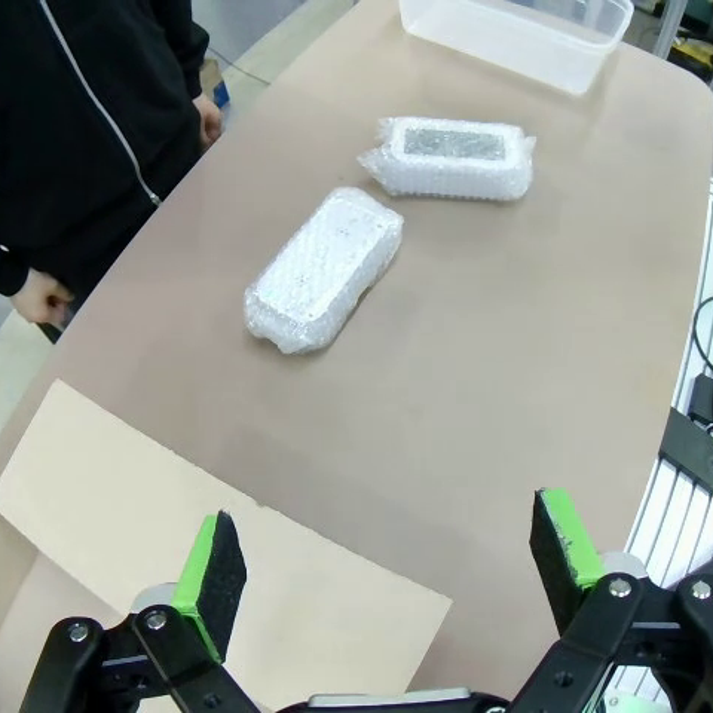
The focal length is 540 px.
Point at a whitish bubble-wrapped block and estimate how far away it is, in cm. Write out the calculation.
Position in the image: (299, 303)
Edge pixels: (287, 245), (358, 298)
Size in pixels = √((358 - 287)² + (298 - 245)²) = 89 px
Real size ≈ 8.4 cm
Depth = focal length × real size / size in pixels = 540 × 8.4 / 89 = 51.0 cm
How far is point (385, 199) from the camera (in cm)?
57.2
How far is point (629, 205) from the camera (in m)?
0.562
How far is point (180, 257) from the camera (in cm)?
55.6
